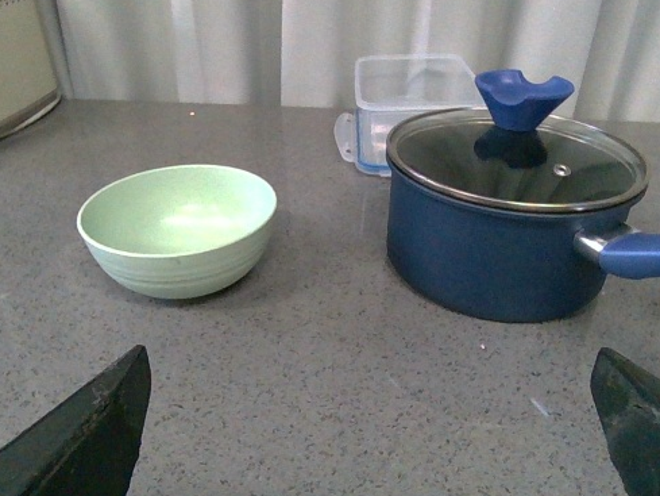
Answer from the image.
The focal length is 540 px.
Input: i need the depth for point column 630, row 230
Output: Estimated at 311 mm.
Input: In this picture, how far from the camera is point column 70, row 475?
Output: I'd estimate 72 mm.
Input: Tell me how far into the scene point column 639, row 161 sits, measured from the camera.
Output: Its depth is about 342 mm.
Input: So which is further, point column 340, row 193 or point column 257, row 118?
Output: My answer is point column 257, row 118.
